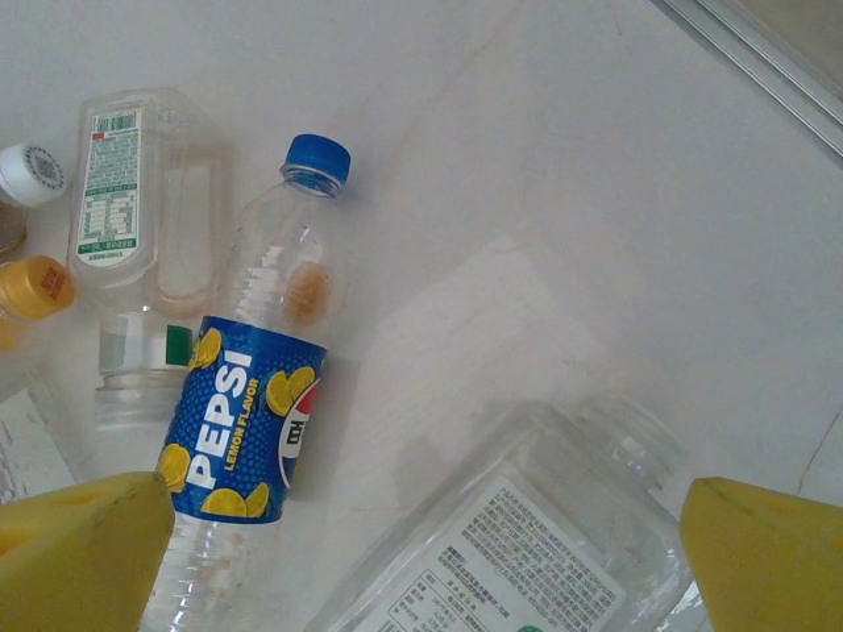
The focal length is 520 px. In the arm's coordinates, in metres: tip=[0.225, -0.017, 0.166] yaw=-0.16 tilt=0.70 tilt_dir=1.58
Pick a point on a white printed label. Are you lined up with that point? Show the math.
White printed label: pixel (505, 572)
Spot straight below the gripper: (463, 467)
Offset right in the picture ≈ 0.015 m
Offset up in the picture ≈ -0.036 m
Picture right, in the arm's axes = (cos(yaw), sin(yaw)) = (cos(-0.16), sin(-0.16)) = (0.987, -0.159)
Picture up, in the arm's axes = (-sin(yaw), cos(yaw)) = (0.159, 0.987)
Move = offset right × picture right + offset up × picture up = 0.015 × (0.987, -0.159) + (-0.036) × (0.159, 0.987) = (0.009, -0.038) m
New position = tip + move = (0.225, -0.017) + (0.009, -0.038) = (0.234, -0.055) m
Length of the move = √(0.009² + (-0.038)²) = 0.039 m
Lined up (within 0.02 m)? 0.039 ≥ 0.02, so no
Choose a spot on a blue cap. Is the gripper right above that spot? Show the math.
Blue cap: pixel (323, 154)
Spot straight below the gripper: (463, 467)
Offset right in the picture ≈ -0.064 m
Offset up in the picture ≈ 0.138 m
Picture right, in the arm's axes = (cos(yaw), sin(yaw)) = (cos(-0.16), sin(-0.16)) = (0.987, -0.159)
Picture up, in the arm's axes = (-sin(yaw), cos(yaw)) = (0.159, 0.987)
Move = offset right × picture right + offset up × picture up = -0.064 × (0.987, -0.159) + 0.138 × (0.159, 0.987) = (-0.041, 0.146) m
New position = tip + move = (0.225, -0.017) + (-0.041, 0.146) = (0.184, 0.129) m
Length of the move = √((-0.041)² + 0.146²) = 0.152 m
Lined up (within 0.02 m)? 0.152 ≥ 0.02, so no
